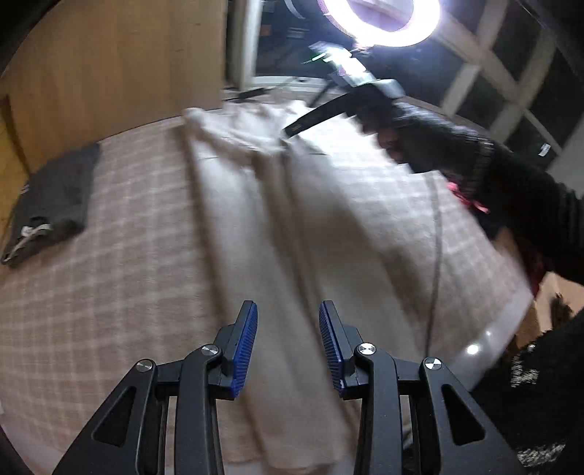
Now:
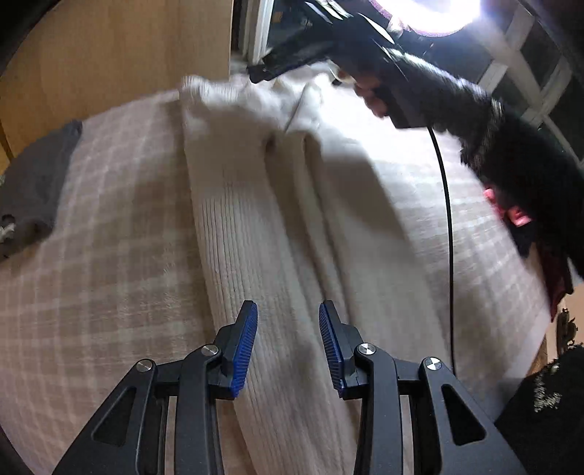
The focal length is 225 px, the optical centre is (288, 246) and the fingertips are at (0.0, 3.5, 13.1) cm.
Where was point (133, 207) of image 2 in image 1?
[155, 209]
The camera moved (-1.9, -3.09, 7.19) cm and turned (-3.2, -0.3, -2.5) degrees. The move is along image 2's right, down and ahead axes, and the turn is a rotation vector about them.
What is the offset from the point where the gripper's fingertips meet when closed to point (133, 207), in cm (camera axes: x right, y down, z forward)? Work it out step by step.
Same point in image 1: (155, 209)
Lens distortion: too large to triangulate
Depth by eye ≈ 17.0 cm
Right of the camera ≈ -14.4 cm
Down from the camera ≈ -3.6 cm
From the fingertips = (right, down, depth) - fingertips = (-14.4, -3.6, 17.0) - (0.0, 3.5, 13.1) = (-14.4, -7.1, 3.9) cm
Would the fingertips close on that exact spot? no
